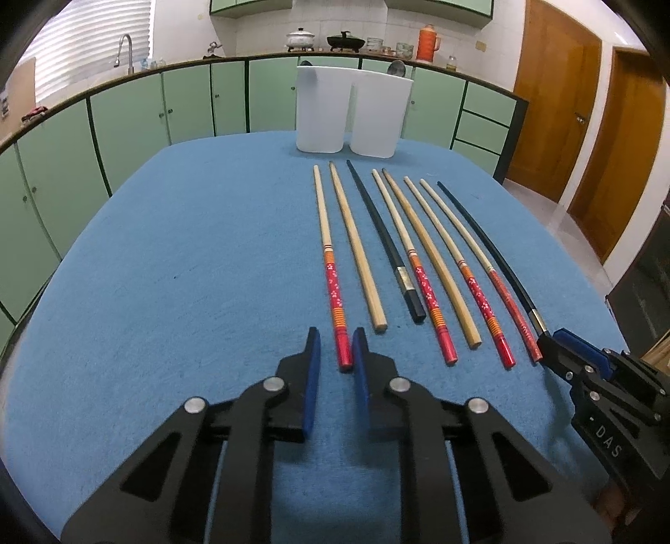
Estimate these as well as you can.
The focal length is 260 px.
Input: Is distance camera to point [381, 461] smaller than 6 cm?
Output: No.
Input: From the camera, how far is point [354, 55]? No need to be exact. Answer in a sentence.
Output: Seen from the camera, point [354, 55] lies at a depth of 130 cm.
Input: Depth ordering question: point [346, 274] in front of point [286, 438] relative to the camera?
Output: No.
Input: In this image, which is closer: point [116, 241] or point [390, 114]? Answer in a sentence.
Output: Of point [116, 241] and point [390, 114], the one in front from the camera's view is point [116, 241].
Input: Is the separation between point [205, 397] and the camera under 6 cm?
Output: No.
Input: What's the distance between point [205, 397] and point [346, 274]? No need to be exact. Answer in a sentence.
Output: The vector from point [205, 397] to point [346, 274] has a length of 11 cm.
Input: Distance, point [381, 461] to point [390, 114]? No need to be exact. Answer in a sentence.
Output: The vector from point [381, 461] to point [390, 114] has a length of 36 cm.
